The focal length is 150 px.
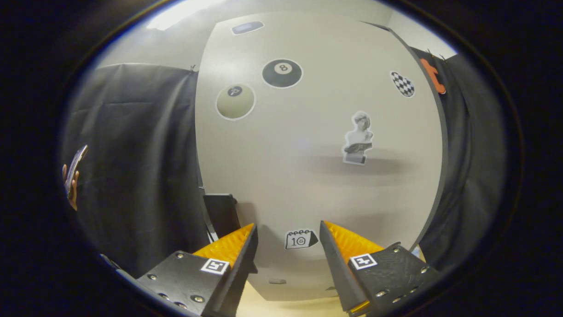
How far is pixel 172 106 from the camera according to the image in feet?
1.936

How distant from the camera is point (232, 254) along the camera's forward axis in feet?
0.267

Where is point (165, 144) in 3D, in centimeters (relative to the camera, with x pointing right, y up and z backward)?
(-55.7, 8.6, -56.5)

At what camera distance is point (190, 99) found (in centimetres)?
72.7

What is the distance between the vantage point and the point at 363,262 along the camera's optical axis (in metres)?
0.057

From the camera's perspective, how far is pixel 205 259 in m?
0.063

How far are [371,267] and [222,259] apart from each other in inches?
3.71

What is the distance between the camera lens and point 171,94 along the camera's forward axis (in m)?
0.567

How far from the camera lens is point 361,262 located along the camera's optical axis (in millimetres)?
58

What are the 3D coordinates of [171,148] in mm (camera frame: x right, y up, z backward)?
(-547, 67, -601)

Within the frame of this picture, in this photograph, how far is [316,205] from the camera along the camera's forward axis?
156 mm
